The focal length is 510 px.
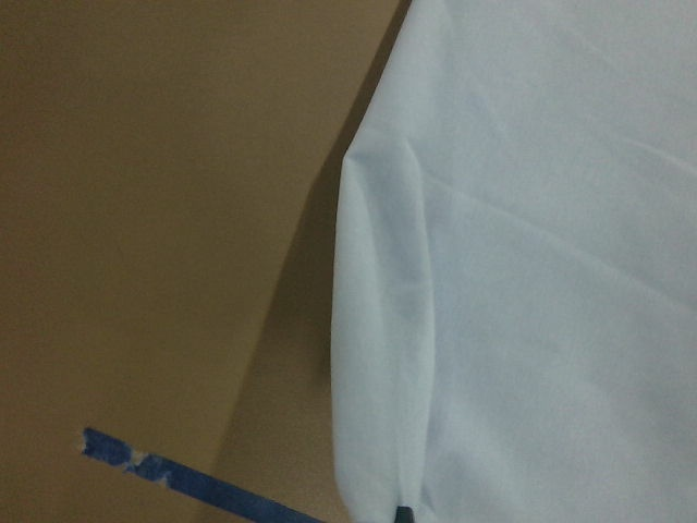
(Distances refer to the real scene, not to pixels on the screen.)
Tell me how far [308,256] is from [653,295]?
152mm

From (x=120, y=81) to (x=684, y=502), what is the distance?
293mm

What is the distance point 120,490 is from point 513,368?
6.39 inches

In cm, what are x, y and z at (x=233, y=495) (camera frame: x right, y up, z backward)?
(-4.6, -9.1, -20.0)

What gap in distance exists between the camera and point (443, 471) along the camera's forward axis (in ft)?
0.63

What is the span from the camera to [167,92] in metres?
0.20

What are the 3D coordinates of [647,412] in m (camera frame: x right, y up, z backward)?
(0.129, -0.064, -0.219)

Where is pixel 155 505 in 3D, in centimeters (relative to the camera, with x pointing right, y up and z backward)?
(-7.5, -9.3, -19.6)

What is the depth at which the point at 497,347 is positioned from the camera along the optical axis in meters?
0.21

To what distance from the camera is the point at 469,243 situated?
0.692 ft

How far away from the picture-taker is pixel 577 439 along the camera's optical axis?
0.688ft

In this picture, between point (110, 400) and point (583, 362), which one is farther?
point (583, 362)

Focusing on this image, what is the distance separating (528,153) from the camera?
21.6 cm

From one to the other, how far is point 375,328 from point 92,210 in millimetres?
118

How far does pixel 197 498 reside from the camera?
7.80 inches

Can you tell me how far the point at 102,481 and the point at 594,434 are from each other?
19.8 cm

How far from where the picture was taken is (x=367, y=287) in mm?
195

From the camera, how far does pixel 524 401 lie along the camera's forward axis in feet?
0.68

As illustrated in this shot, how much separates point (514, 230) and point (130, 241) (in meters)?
0.16
